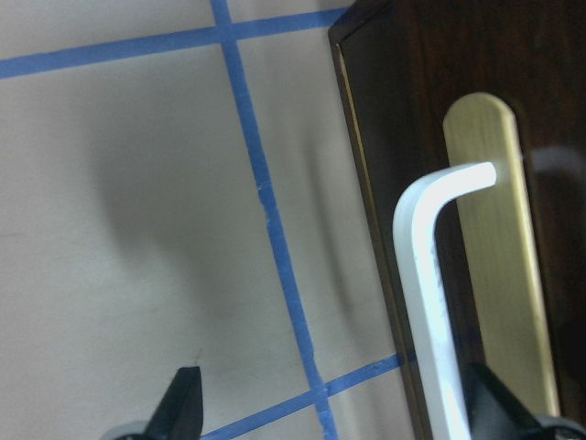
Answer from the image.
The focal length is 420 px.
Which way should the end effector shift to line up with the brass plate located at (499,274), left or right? right
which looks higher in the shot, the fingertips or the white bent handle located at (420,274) the white bent handle located at (420,274)
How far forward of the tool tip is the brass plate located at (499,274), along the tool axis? about 0.3 in
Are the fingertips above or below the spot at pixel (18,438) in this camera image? above
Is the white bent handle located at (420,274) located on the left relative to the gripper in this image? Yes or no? no
